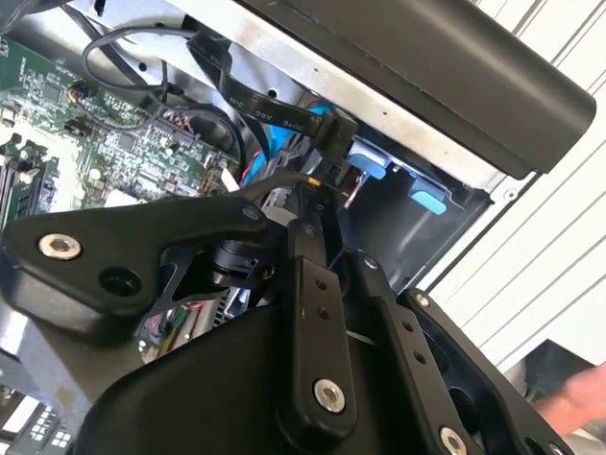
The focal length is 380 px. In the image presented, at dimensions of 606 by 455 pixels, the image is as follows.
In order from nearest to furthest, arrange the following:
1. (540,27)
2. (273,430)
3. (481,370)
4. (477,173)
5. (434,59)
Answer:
(273,430), (481,370), (434,59), (477,173), (540,27)

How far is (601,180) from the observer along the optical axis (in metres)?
0.32

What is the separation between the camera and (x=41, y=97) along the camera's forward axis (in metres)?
0.28

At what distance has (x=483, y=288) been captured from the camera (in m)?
0.38

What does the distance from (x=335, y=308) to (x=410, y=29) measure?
0.298 feet

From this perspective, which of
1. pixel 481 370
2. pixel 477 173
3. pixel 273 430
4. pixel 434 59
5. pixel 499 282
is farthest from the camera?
pixel 499 282

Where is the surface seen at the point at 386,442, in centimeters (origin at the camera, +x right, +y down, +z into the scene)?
(1.5, 4.0, 7.0)

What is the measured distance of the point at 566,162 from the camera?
31.4 cm

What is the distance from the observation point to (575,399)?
577mm

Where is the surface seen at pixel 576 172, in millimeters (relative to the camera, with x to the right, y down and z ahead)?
(231, -47, 318)

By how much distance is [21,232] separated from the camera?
68mm

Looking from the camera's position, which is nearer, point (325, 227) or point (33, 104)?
point (325, 227)

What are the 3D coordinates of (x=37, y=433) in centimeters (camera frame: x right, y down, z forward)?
(-23.8, 18.5, 33.9)

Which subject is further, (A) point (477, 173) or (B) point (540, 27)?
(B) point (540, 27)

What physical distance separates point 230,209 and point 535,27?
10.73 inches

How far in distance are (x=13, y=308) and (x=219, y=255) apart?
50 mm

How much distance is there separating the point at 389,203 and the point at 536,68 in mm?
118

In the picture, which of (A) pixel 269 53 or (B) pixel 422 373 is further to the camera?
(A) pixel 269 53

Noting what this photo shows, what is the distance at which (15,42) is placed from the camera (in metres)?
0.26

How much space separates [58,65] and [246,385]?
0.29m

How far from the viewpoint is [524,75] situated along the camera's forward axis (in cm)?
12.8

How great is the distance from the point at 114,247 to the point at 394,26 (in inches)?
4.08

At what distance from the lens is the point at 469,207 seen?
16.4 cm
